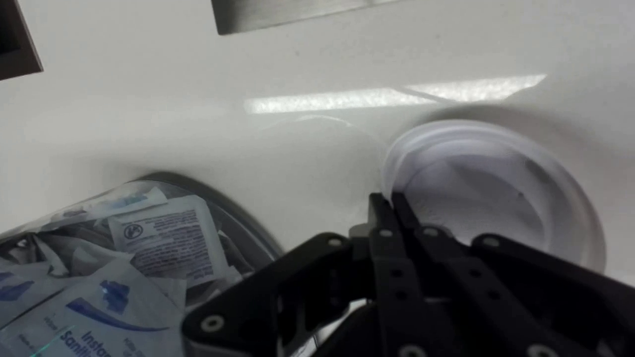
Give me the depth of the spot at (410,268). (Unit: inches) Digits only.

3.9

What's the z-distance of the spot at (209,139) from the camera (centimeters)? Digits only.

21.8

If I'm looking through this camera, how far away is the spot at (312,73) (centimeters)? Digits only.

17.0

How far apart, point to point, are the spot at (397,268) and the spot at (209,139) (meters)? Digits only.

0.155

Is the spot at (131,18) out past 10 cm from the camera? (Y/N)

Y

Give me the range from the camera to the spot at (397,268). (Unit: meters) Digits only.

0.099

